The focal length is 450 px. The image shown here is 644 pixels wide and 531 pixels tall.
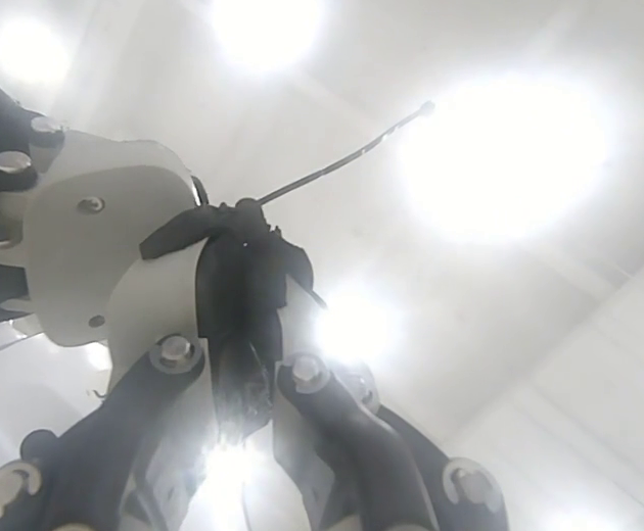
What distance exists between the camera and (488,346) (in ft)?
18.659

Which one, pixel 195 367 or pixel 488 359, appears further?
pixel 488 359

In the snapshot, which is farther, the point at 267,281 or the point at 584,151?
the point at 584,151

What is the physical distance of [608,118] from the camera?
481.4 centimetres

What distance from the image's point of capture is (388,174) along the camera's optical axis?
17.448 ft

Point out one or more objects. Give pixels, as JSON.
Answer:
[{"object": "zip tie", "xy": [334, 166]}]

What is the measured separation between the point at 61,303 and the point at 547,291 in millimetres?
5909

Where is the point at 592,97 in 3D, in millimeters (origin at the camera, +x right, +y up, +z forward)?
(2497, 1619, 4805)

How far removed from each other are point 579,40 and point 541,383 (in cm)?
362.9

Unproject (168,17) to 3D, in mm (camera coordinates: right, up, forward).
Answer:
(-1856, 2928, 5065)

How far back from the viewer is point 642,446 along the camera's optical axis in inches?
208.89

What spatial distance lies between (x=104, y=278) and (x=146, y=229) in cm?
1.8

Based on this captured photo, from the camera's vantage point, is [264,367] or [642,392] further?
[642,392]

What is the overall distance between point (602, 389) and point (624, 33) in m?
3.535

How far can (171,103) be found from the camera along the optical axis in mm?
5287

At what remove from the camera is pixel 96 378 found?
340 mm

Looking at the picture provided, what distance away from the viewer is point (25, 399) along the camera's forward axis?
0.993 ft

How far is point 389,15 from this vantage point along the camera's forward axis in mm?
4898
